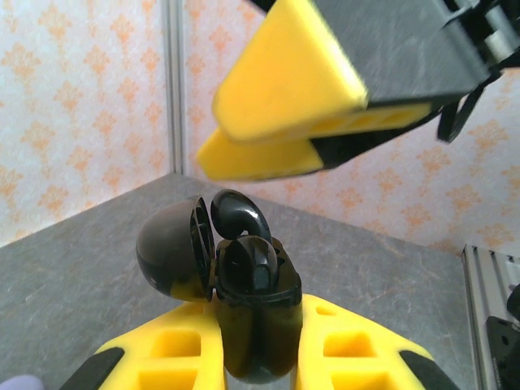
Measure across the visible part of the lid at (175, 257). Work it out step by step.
Physical size ≈ 2.1 cm
Edge pixels: (175, 204), (175, 297)
Apparent size = 297 - 204 = 93 px
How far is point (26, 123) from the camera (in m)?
0.549
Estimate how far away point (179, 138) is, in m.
0.866
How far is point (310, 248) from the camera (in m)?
0.591
